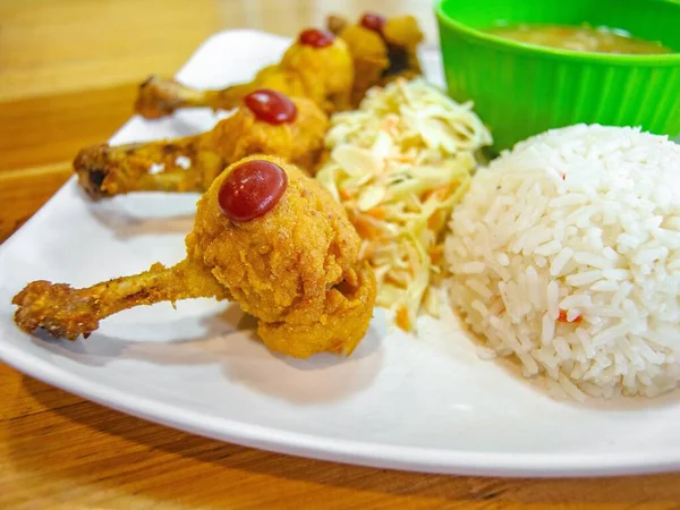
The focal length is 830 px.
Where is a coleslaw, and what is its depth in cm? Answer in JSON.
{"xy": [402, 184], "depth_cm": 28.3}
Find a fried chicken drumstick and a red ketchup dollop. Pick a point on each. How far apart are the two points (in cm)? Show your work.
Fried chicken drumstick: at (244, 265), depth: about 21.7 cm
Red ketchup dollop: at (252, 189), depth: about 21.1 cm
Gap in the image plane: about 2.0 cm
Depth gap = 21.7 - 21.1 = 0.6 cm
Distance = sqrt(gap in the image plane^2 + depth gap^2) = sqrt(2.0^2 + 0.6^2) = 2.1 cm
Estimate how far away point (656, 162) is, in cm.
24.7
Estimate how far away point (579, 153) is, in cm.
25.7
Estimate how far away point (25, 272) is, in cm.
23.5
